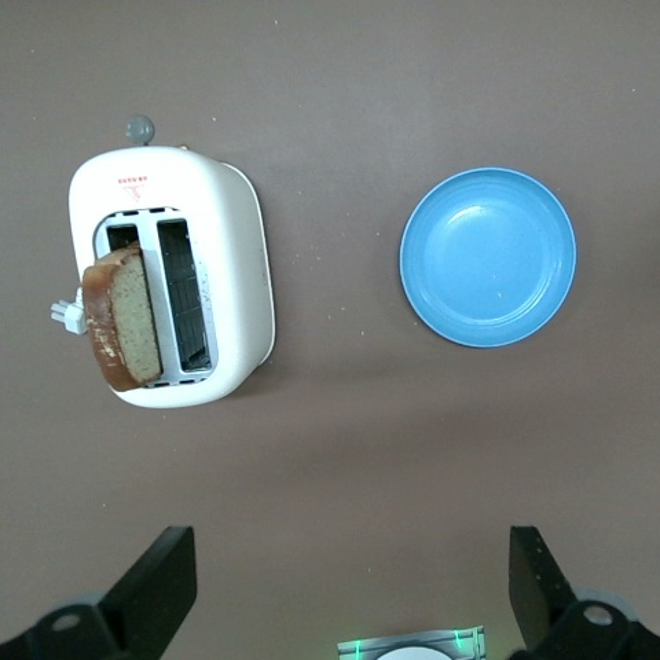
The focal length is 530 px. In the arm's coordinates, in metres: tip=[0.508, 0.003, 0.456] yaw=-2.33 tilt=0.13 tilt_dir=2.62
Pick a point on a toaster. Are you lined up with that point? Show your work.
Toaster: at (171, 200)
Going straight down, the gripper lands at: (367, 304)
Gap right in the picture ≈ -0.157 m
Gap up in the picture ≈ 0.116 m
Picture right, in the arm's axes = (cos(yaw), sin(yaw)) = (cos(-2.33), sin(-2.33)) = (-0.688, -0.725)
Picture up, in the arm's axes = (-sin(yaw), cos(yaw)) = (0.725, -0.688)
Move = gap right × picture right + gap up × picture up = -0.157 × (-0.688, -0.725) + 0.116 × (0.725, -0.688) = (0.192, 0.034) m
New position = tip + move = (0.508, 0.003) + (0.192, 0.034) = (0.700, 0.037) m
Length of the move = √(0.192² + 0.034²) = 0.195 m
Lined up (within 0.02 m)? 0.195 ≥ 0.02, so no
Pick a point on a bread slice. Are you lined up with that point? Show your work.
Bread slice: at (123, 333)
Going straight down, the gripper lands at: (367, 304)
Gap right in the picture ≈ -0.180 m
Gap up in the picture ≈ 0.017 m (as if seen from straight overhead; perspective puts the point's pixel below the landing spot)
Picture right, in the arm's axes = (cos(yaw), sin(yaw)) = (cos(-2.33), sin(-2.33)) = (-0.688, -0.725)
Picture up, in the arm's axes = (-sin(yaw), cos(yaw)) = (0.725, -0.688)
Move = gap right × picture right + gap up × picture up = -0.180 × (-0.688, -0.725) + 0.017 × (0.725, -0.688) = (0.136, 0.119) m
New position = tip + move = (0.508, 0.003) + (0.136, 0.119) = (0.644, 0.122) m
Length of the move = √(0.136² + 0.119²) = 0.181 m
Lined up (within 0.02 m)? 0.181 ≥ 0.02, so no
